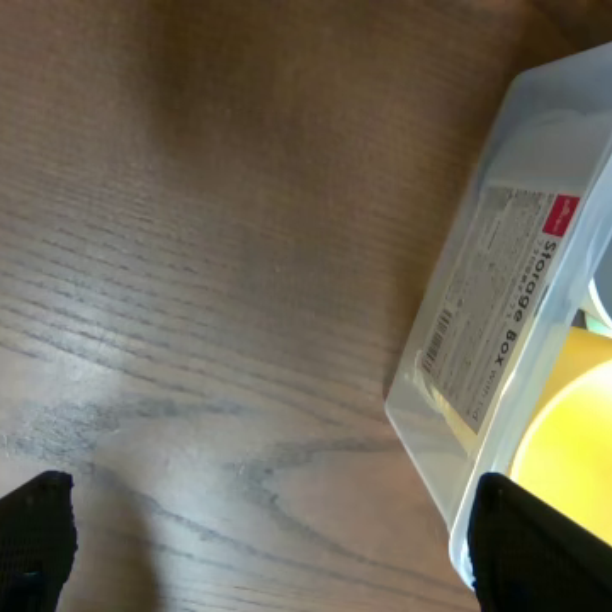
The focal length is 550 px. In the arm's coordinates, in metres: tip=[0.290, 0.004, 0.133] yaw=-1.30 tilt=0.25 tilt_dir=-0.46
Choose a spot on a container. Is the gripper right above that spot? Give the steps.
Container: at (534, 226)
Where the gripper would land: (206, 293)
Offset right in the picture: about 0.099 m
Offset up in the picture: about 0.037 m
Picture right, in the arm's axes = (cos(yaw), sin(yaw)) = (cos(-1.30), sin(-1.30)) = (0.267, -0.964)
Picture up, in the arm's axes = (-sin(yaw), cos(yaw)) = (0.964, 0.267)
Move = offset right * picture right + offset up * picture up = 0.099 * (0.267, -0.964) + 0.037 * (0.964, 0.267) = (0.062, -0.086) m
Target = tip + move = (0.290, 0.004) + (0.062, -0.086) = (0.352, -0.082) m
Length of the move = sqrt(0.062^2 + (-0.086)^2) = 0.106 m
Lined up (within 0.02 m)? 0.106 >= 0.02, so no
